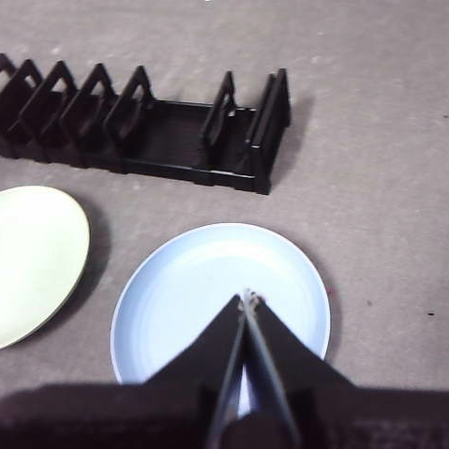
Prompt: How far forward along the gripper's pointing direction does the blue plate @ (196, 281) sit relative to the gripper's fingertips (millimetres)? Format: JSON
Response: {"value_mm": 266}

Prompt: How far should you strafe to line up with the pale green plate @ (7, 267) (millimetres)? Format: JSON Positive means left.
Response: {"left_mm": 270}

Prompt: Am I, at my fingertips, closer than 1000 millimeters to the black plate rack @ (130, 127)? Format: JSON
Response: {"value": true}

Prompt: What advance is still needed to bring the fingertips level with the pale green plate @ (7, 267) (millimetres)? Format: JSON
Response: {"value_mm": 310}

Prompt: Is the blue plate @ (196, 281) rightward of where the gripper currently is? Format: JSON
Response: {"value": false}

